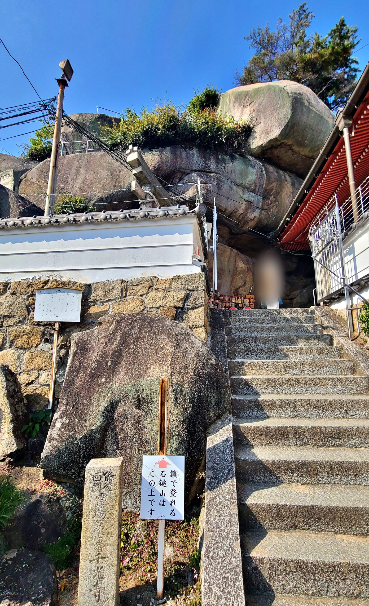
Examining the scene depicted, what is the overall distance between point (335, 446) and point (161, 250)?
146 inches

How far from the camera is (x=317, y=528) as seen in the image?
2.49 metres

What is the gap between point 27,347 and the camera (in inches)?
203

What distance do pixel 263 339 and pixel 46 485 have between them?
3.67 m

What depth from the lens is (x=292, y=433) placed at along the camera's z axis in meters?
3.27

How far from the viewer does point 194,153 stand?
12.7 metres

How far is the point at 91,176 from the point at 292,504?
13.3 metres

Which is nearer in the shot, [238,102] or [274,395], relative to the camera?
[274,395]

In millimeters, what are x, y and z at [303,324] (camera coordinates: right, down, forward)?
(2176, 396, 5668)

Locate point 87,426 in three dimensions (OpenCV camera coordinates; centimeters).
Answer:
(-98, 126, 315)

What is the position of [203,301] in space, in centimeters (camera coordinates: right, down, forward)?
(30, -2, 489)

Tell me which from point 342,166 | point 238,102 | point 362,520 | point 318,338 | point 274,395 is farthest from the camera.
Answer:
point 238,102

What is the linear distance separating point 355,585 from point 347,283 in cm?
445

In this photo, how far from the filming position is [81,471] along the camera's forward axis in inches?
122

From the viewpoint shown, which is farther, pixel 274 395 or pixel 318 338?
pixel 318 338

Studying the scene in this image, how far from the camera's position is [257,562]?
220 cm

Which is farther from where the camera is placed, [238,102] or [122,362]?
[238,102]

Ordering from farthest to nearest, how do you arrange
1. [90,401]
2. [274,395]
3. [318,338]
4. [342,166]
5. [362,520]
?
[342,166] → [318,338] → [274,395] → [90,401] → [362,520]

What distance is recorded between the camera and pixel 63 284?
5.24 m

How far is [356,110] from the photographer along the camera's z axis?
232 inches

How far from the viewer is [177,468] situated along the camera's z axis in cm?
242

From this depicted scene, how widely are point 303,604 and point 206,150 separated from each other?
13704 mm

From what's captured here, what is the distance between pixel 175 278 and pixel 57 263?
216 cm
